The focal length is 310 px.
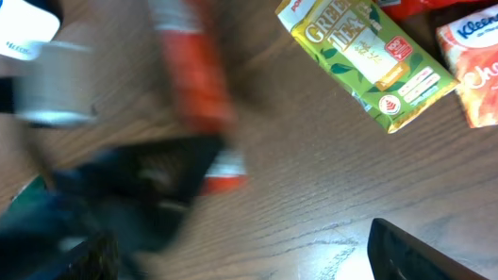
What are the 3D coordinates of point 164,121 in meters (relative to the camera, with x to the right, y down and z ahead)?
(-0.096, -0.021, 0.345)

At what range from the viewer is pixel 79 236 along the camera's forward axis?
0.15m

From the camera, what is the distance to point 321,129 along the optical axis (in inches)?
10.85

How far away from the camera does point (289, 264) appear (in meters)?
0.29

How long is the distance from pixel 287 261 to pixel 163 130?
192mm

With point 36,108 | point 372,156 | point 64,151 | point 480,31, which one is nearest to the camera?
point 36,108

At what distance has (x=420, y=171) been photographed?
24.6 cm

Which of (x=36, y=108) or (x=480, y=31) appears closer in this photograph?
(x=36, y=108)

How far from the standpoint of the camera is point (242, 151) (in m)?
0.31

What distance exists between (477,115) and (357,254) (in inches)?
5.59

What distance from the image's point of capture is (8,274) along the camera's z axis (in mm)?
136

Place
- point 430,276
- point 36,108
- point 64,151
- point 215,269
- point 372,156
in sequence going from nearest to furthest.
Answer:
point 430,276 < point 36,108 < point 372,156 < point 215,269 < point 64,151

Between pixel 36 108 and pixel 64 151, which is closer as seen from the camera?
pixel 36 108

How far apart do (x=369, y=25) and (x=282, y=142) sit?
12.4 cm

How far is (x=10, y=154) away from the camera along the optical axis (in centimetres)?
47.2

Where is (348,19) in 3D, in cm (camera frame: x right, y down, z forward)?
(7.2, -8.8, 22.5)

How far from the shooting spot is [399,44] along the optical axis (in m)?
0.21

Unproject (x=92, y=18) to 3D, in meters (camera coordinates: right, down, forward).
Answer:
(-0.202, -0.157, 0.382)

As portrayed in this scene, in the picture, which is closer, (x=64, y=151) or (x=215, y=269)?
(x=215, y=269)

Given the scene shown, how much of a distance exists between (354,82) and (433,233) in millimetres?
134

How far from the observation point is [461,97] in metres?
0.22

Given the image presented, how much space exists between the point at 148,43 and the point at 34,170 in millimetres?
282

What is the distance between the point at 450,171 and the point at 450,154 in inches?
0.54
